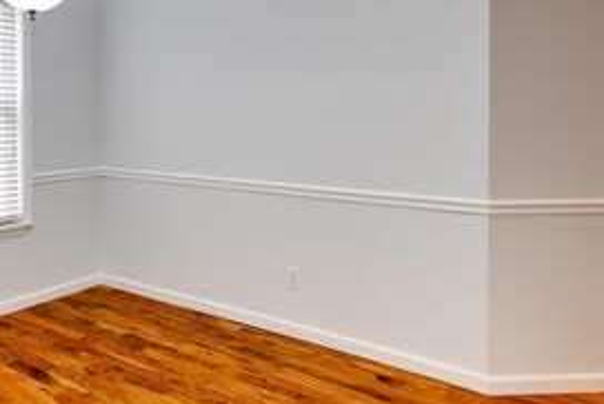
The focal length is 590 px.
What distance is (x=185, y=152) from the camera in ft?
12.9

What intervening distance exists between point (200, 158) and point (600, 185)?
2111 mm

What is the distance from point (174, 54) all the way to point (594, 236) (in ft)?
8.23

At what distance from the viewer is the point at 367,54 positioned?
330 centimetres

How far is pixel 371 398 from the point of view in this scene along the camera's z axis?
10.1 feet

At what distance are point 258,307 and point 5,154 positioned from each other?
6.27ft

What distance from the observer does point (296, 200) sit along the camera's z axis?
361 cm

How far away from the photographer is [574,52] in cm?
314

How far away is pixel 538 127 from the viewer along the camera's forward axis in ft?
10.4

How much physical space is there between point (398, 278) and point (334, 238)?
15.1 inches

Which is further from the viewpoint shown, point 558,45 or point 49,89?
point 49,89

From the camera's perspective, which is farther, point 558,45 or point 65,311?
point 65,311

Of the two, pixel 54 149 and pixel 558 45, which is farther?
pixel 54 149

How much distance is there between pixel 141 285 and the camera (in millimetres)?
4226

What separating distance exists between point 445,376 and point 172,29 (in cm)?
256

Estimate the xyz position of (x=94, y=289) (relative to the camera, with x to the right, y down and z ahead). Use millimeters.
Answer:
(-1556, 659, 4256)

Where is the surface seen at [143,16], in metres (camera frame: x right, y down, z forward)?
(-1.12, -1.32, 3.92)

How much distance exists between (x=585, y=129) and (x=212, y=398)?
85.5 inches

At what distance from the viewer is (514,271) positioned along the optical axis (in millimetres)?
3244

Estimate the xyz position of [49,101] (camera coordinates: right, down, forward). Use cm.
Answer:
(-176, -70, 379)

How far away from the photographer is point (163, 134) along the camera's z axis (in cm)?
399
